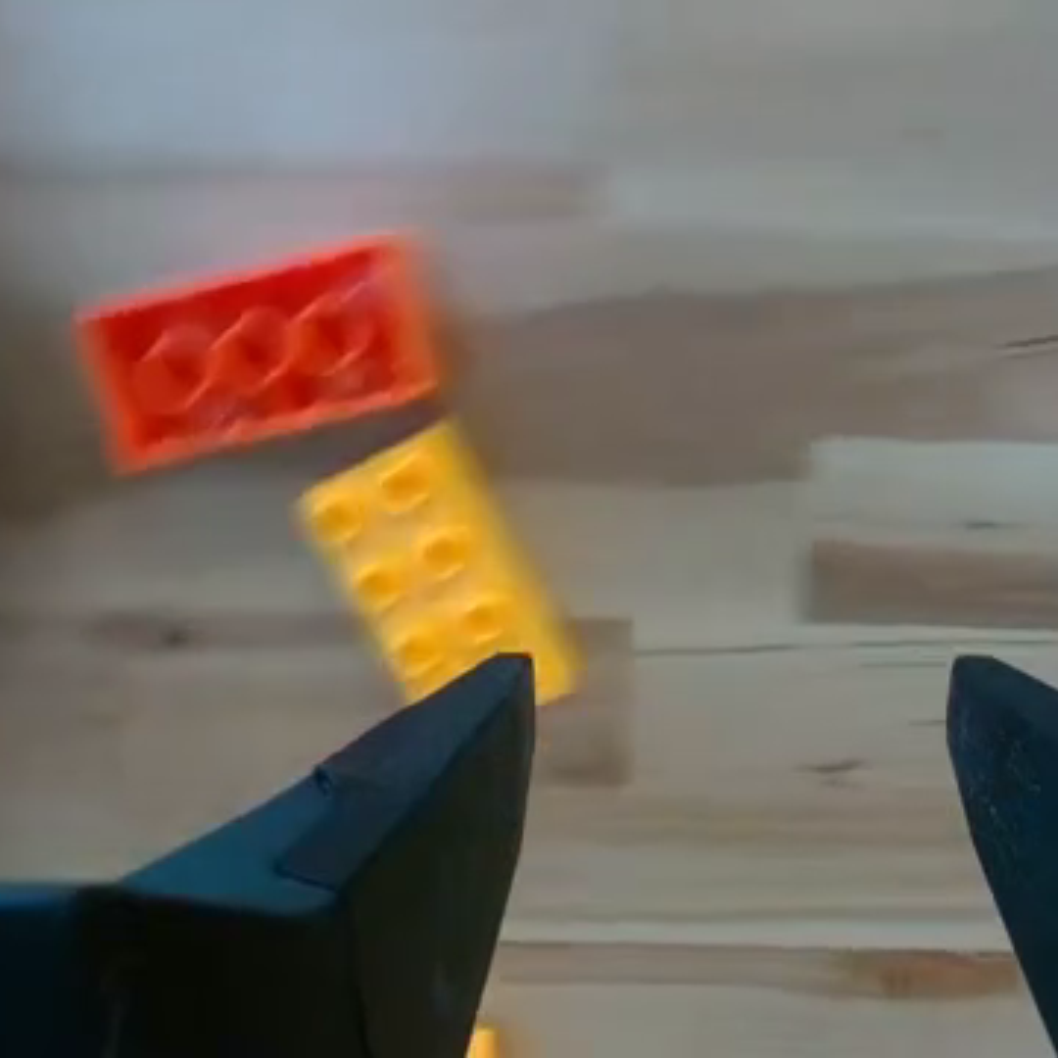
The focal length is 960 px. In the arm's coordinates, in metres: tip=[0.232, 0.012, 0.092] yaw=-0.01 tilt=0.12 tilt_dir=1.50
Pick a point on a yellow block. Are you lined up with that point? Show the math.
Yellow block: pixel (436, 559)
Spot straight below the gripper: (713, 512)
Gap right in the image ≈ -0.059 m
Gap up in the image ≈ -0.006 m
Image right, in the arm's axes = (cos(yaw), sin(yaw)) = (cos(-0.01), sin(-0.01)) = (1.000, -0.010)
Image up, in the arm's axes = (-sin(yaw), cos(yaw)) = (0.010, 1.000)
Move = gap right · image right + gap up · image up = -0.059 · (1.000, -0.010) + (-0.006) · (0.010, 1.000) = (-0.059, -0.005) m
Goal = tip + move = (0.232, 0.012) + (-0.059, -0.005) = (0.173, 0.007) m
Length of the move = √((-0.059)² + (-0.005)²) = 0.059 m
Lined up (within 0.02 m)? 0.059 ≥ 0.02, so no
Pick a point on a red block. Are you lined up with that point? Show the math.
Red block: pixel (260, 351)
Spot straight below the gripper: (713, 512)
Gap right in the image ≈ -0.092 m
Gap up in the image ≈ 0.038 m
Image right, in the arm's axes = (cos(yaw), sin(yaw)) = (cos(-0.01), sin(-0.01)) = (1.000, -0.010)
Image up, in the arm's axes = (-sin(yaw), cos(yaw)) = (0.010, 1.000)
Move = gap right · image right + gap up · image up = -0.092 · (1.000, -0.010) + 0.038 · (0.010, 1.000) = (-0.092, 0.039) m
Goal = tip + move = (0.232, 0.012) + (-0.092, 0.039) = (0.140, 0.051) m
Length of the move = √((-0.092)² + 0.039²) = 0.100 m
Lined up (within 0.02 m)? 0.100 ≥ 0.02, so no
